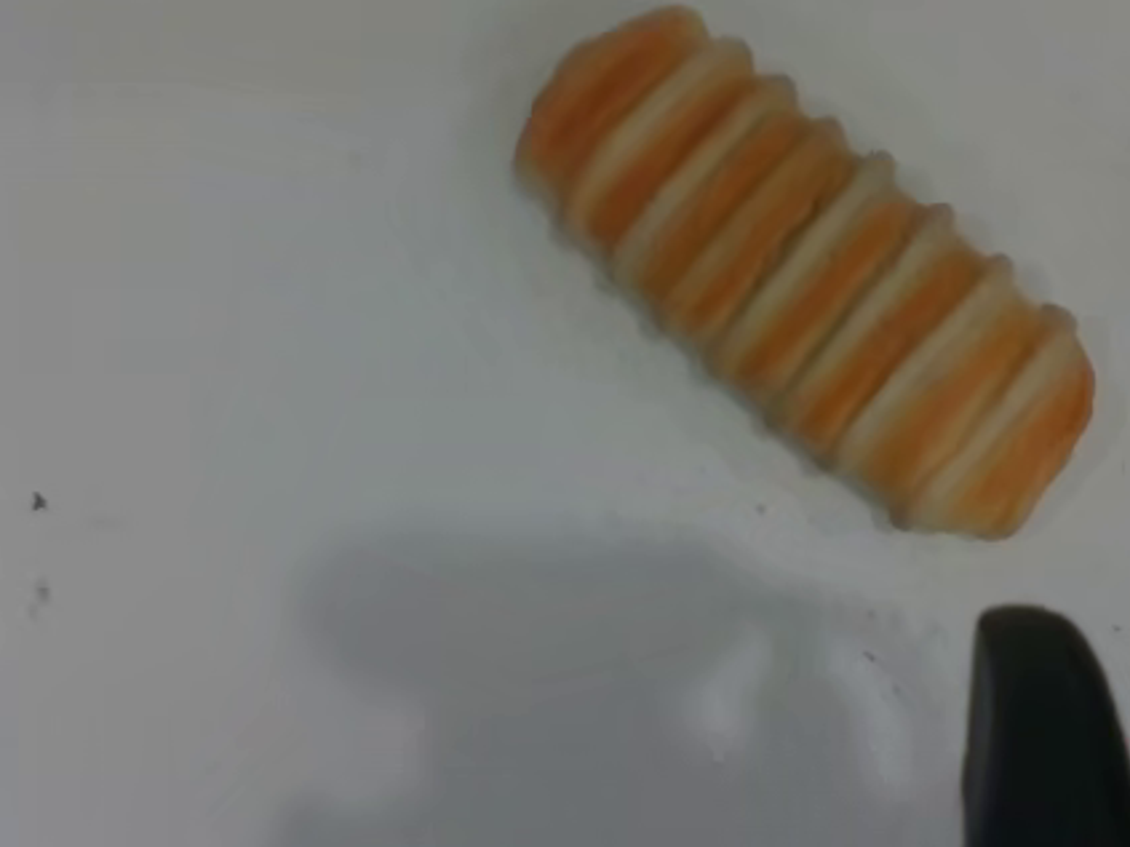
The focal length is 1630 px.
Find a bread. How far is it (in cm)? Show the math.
Location: (882, 343)
Edges: (564, 62), (1050, 482)
Span in pixels = sqrt((1050 - 564)^2 + (482 - 62)^2) = 642 px
Physical span: about 13.1 cm
Depth = focal length * physical span / span in pixels = 1630 * 13.1 / 642 = 33.3 cm
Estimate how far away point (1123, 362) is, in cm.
37.8
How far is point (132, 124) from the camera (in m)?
0.366
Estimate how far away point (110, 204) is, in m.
0.361
